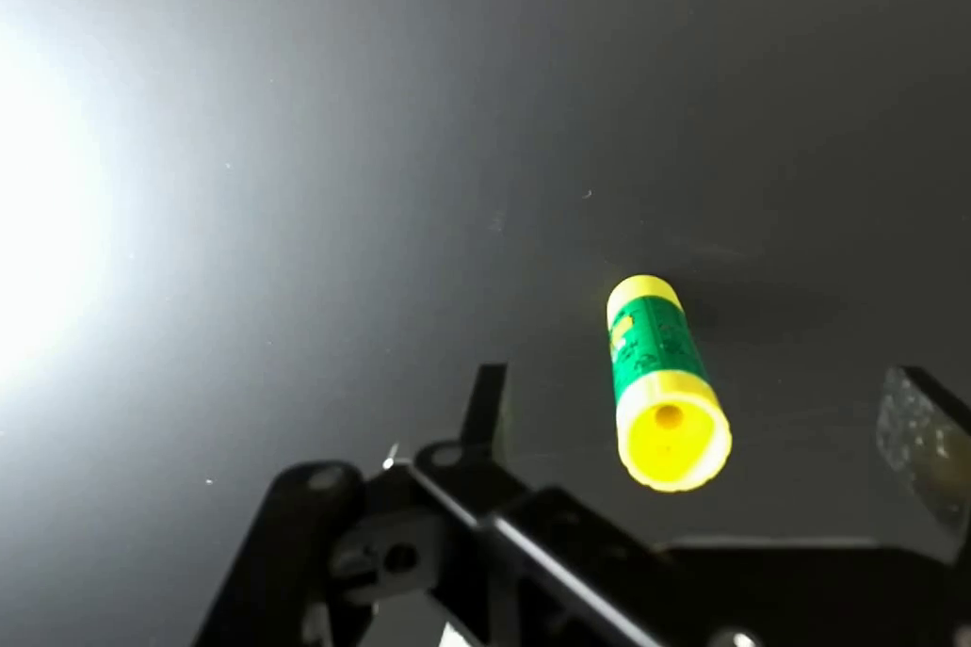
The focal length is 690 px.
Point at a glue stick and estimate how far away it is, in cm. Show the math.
Location: (673, 427)
Opposite edges: (614, 387), (706, 379)
Size in the image = sqrt((706 - 614)^2 + (387 - 379)^2) = 92 px
Real size: about 3.0 cm
Depth = focal length * real size / size in the image = 690 * 3.0 / 92 = 22.5 cm
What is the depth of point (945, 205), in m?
0.281
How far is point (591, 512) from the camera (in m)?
0.095
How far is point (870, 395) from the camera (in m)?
0.311
